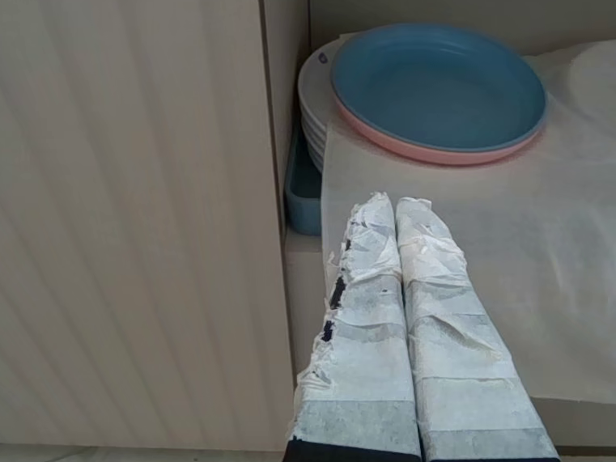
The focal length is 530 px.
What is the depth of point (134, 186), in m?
0.373
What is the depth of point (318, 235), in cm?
45.1
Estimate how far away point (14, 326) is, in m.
0.498
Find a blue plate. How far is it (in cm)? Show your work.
Position in the image: (433, 84)
Opposite edges: (333, 64), (544, 109)
Span in the image = sqrt((544 - 333)^2 + (109 - 64)^2) = 216 px
Physical span ≈ 19.5 cm
Depth = focal length * physical span / span in the image = 530 * 19.5 / 216 = 47.8 cm
